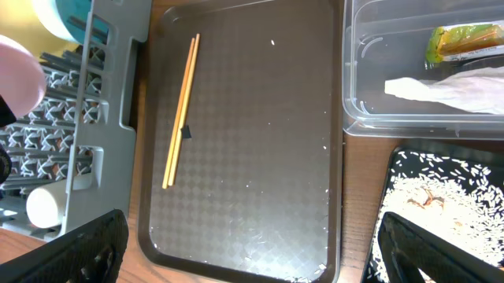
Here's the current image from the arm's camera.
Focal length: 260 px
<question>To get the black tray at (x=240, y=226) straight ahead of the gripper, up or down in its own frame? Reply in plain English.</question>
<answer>Go down.</answer>
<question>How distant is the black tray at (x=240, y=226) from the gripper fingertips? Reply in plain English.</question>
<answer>roughly 0.266 metres</answer>
